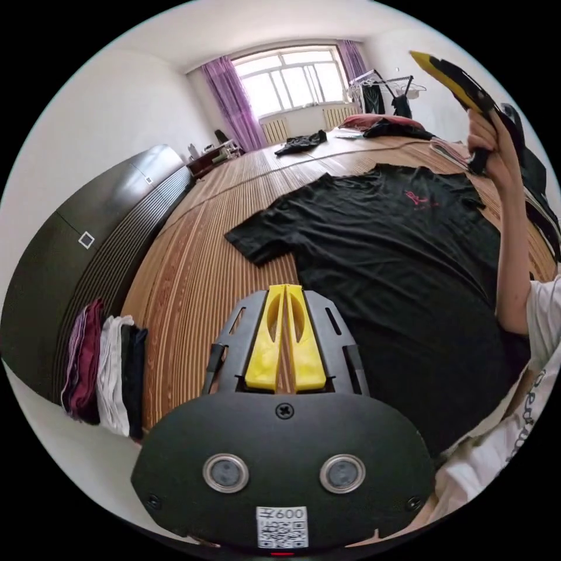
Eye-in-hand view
Seen from the camera, of the black short sleeve at 404,257 and the striped bed mat at 193,280 the further one is the striped bed mat.
From where the picture was taken, point 256,155 is about 142 cm away.
The camera depth at point 186,205 is 120 cm.
Of the two, point 291,191 and point 412,242, the farther is point 291,191.
In camera coordinates, point 396,234 has a depth of 38 cm.
Along the camera's viewing axis, point 374,324 is 29 cm out.
Point 190,273 has a depth from the camera of 57 cm.
